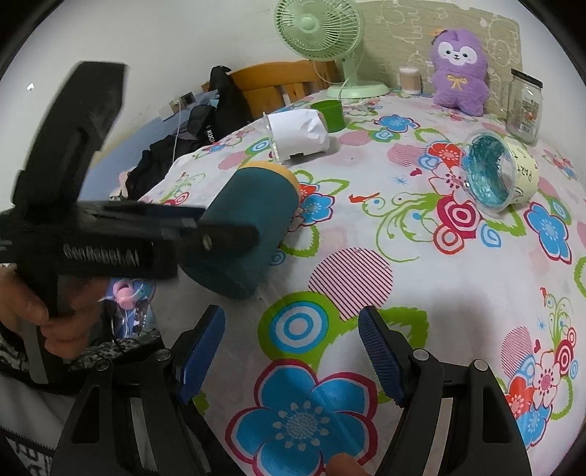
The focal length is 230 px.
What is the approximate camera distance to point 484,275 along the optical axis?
12.3 centimetres

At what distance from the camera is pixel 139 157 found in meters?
1.061

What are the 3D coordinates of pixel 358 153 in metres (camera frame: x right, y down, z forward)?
(0.086, -0.125, 0.262)

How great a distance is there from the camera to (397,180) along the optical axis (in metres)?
0.212

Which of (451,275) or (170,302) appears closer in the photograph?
(451,275)

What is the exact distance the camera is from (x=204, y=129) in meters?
0.885

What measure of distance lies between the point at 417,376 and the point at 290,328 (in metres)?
0.095

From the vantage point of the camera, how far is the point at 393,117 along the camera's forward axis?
0.325 metres

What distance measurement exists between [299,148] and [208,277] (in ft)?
0.629

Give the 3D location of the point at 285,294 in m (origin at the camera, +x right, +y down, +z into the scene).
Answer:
(-0.005, 0.032, 0.165)

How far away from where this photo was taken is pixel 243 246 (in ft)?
0.457

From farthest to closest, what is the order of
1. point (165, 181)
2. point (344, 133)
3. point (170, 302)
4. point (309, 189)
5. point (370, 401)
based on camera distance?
point (165, 181)
point (344, 133)
point (309, 189)
point (170, 302)
point (370, 401)

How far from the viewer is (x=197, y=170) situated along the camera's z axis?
1.220ft

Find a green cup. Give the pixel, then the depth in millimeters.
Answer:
(329, 113), 302 millimeters

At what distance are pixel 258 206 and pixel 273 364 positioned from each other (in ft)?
0.367

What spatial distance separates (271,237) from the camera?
16.7 cm

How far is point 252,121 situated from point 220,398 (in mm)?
1187

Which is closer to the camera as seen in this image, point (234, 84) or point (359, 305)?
point (359, 305)

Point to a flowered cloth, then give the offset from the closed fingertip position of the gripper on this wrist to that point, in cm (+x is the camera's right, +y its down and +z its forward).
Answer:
(421, 293), offset (8.8, -0.8, 0.6)

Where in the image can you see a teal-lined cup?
(498, 175)
